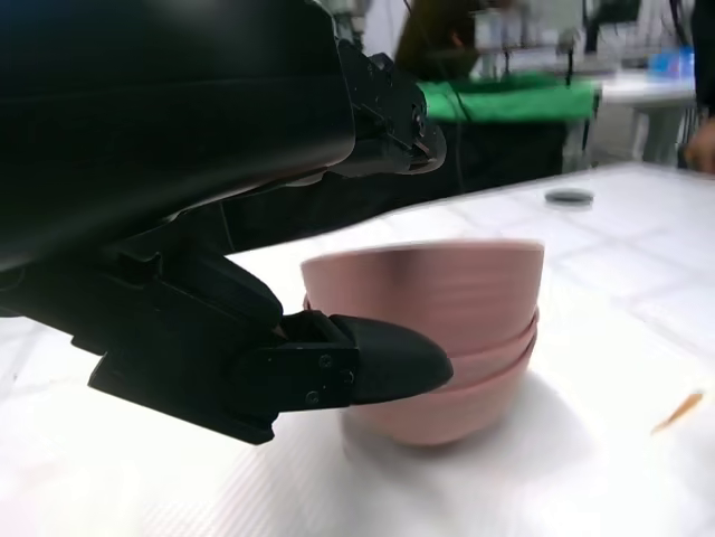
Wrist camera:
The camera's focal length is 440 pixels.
Prompt: Which one is less deep in the scene, pixel (91, 276) or pixel (62, 501)?
Response: pixel (91, 276)

Prompt: Which one is less deep in the scene, pixel (236, 99) or pixel (668, 472)?
Response: pixel (236, 99)

Prompt: Which one is less deep in the scene, pixel (340, 243) or pixel (392, 521)?
Response: pixel (392, 521)

Prompt: What's the as-the-crow-flies distance from pixel (62, 501) to pixel (668, 472)?
Response: 29.3 cm

Prompt: Range to pixel (655, 260)?
Response: 40.2 cm

